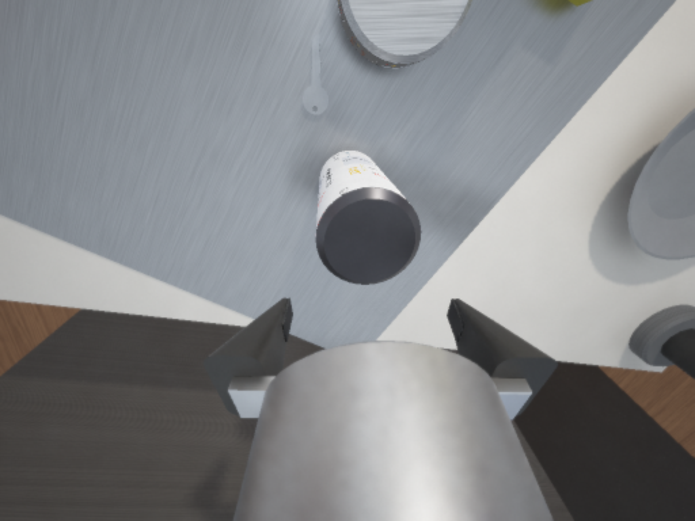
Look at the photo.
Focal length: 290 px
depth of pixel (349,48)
Somewhere near 0.211 metres.
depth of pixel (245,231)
Somewhere near 0.273 metres.
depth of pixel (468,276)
Somewhere near 0.318 metres.
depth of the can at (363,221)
Somewhere near 0.134 metres.
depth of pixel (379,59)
Somewhere near 0.192 metres.
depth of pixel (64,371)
Somewhere near 0.567 metres.
